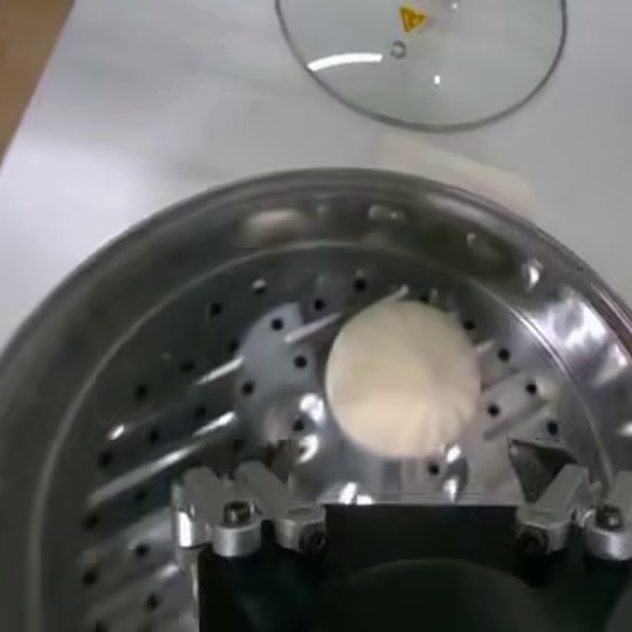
[request] Can you estimate how wide the baozi actually is?
[reply] That'd be about 7.4 centimeters.
[request] Tell me the distance from the viewpoint to the baozi.
[reply] 25.0 centimeters from the camera.
